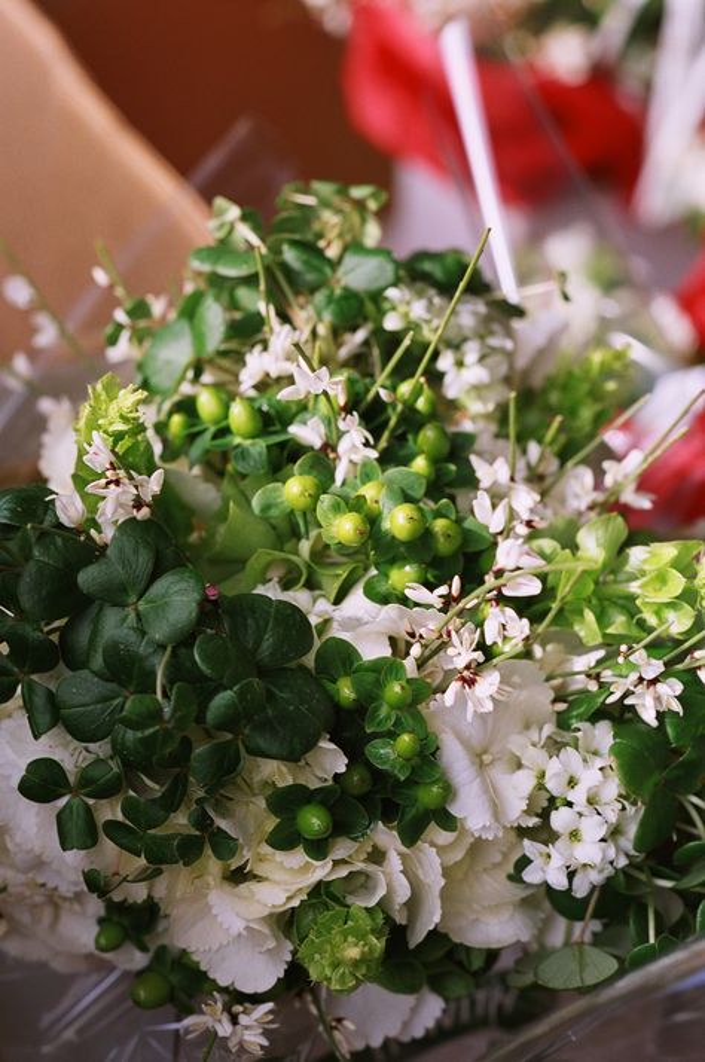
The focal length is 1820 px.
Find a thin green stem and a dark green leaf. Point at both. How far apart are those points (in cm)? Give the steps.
Thin green stem: at (438, 336), depth ≈ 39.2 cm
Dark green leaf: at (289, 716), depth ≈ 37.4 cm
Offset in the image plane ≈ 8.6 cm
Depth offset = 39.2 - 37.4 = 1.8 cm
Total distance = √(offset in the image plane² + depth offset²) = √(8.6² + 1.8²) = 8.8 cm
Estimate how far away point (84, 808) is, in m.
0.383
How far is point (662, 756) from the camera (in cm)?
39.2
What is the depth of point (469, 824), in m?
0.386
